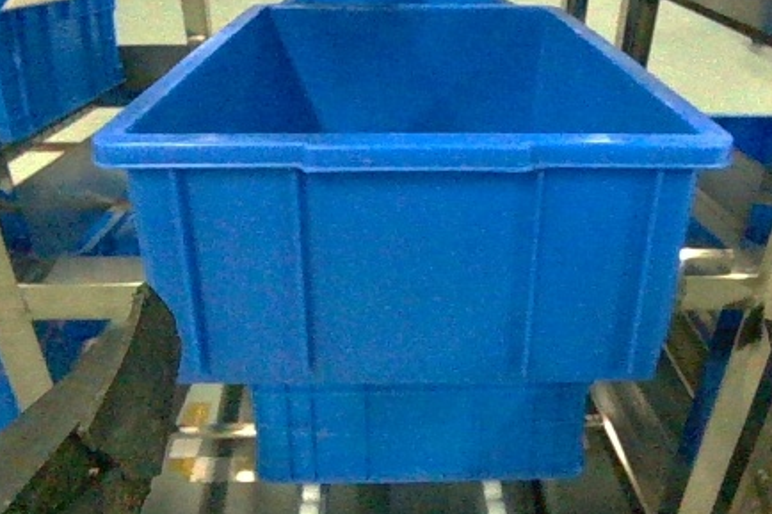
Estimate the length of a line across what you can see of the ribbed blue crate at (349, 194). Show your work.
Real size ≈ 31.2 cm
Edge pixels: (132, 194), (691, 194)
Size in pixels = 691 − 132 = 559 px
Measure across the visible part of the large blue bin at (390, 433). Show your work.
Real size ≈ 39.6 cm
Edge pixels: (259, 435), (582, 432)
Size in pixels = √((582 − 259)² + (435 − 432)²) = 323 px
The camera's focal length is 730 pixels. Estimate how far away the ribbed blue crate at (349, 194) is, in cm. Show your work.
Depth = focal length × real size / size in pixels = 730 × 31.2 / 559 = 40.7 cm
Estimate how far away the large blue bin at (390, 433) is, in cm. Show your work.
Depth = focal length × real size / size in pixels = 730 × 39.6 / 323 = 89.5 cm
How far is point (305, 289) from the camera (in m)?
0.42
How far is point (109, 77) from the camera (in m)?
1.19
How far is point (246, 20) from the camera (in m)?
0.73
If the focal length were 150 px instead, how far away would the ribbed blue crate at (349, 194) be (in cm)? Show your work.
Depth = focal length × real size / size in pixels = 150 × 31.2 / 559 = 8.4 cm
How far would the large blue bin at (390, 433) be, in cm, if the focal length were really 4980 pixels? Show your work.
Depth = focal length × real size / size in pixels = 4980 × 39.6 / 323 = 610.6 cm
